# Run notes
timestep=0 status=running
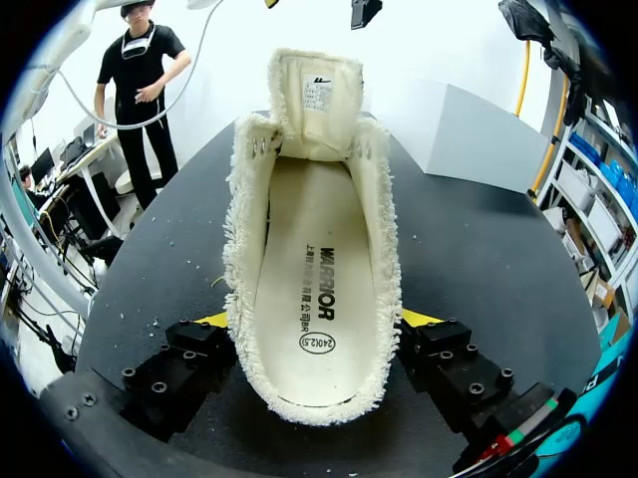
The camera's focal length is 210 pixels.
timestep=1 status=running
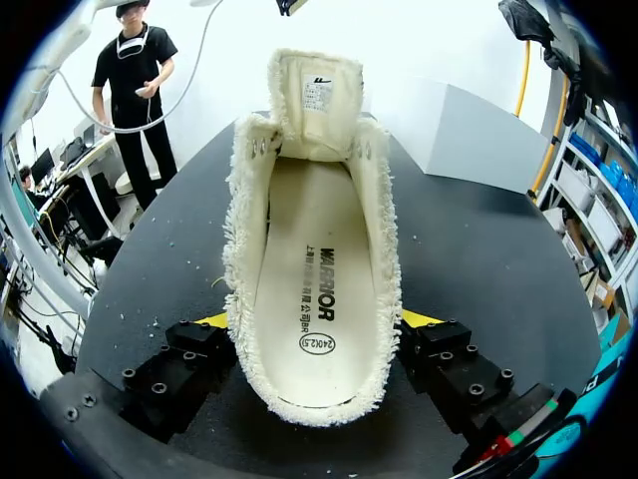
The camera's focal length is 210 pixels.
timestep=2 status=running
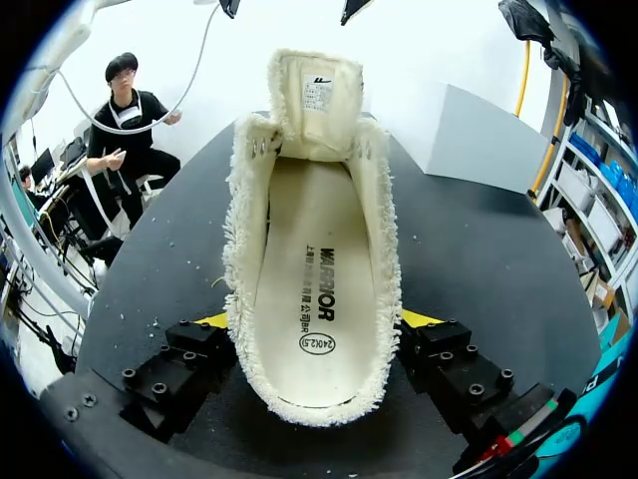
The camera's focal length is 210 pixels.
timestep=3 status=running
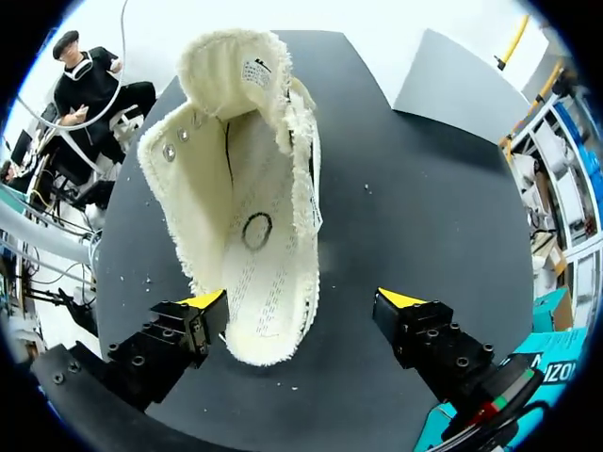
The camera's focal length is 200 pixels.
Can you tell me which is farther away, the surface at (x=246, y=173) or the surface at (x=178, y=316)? the surface at (x=246, y=173)
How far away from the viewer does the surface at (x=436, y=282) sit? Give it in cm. about 15 centimetres
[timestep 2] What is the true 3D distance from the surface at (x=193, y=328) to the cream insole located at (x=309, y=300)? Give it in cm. about 6 centimetres
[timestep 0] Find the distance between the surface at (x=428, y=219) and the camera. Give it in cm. about 20 centimetres
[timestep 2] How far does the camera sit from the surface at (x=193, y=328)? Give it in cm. about 7 centimetres
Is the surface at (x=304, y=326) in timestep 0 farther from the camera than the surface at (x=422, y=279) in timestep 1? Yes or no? no
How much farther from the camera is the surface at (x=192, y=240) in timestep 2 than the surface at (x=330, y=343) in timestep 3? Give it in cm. 3 centimetres
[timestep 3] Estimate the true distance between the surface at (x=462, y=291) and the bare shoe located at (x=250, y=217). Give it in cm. about 22 centimetres
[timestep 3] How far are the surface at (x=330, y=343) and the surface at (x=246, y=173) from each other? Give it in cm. about 16 centimetres
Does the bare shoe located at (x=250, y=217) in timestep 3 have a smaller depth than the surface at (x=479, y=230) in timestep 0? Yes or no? yes
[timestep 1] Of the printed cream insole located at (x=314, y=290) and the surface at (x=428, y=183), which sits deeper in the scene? the surface at (x=428, y=183)
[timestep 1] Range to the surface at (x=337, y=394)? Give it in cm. about 7 centimetres
